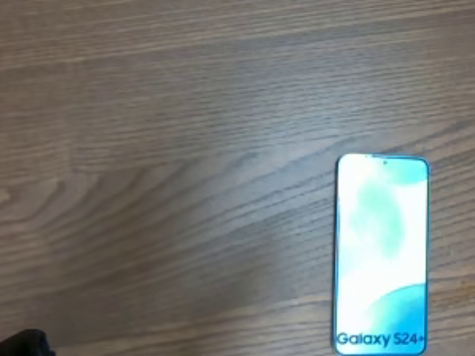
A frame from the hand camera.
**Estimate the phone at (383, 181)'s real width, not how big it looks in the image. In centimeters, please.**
To fit around the phone at (383, 181), the fingers should spread 7.4 cm.

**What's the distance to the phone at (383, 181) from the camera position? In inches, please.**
The phone at (383, 181) sits 16.4 in from the camera.

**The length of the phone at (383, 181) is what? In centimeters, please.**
Lengthwise, the phone at (383, 181) comes in at around 15.7 cm.

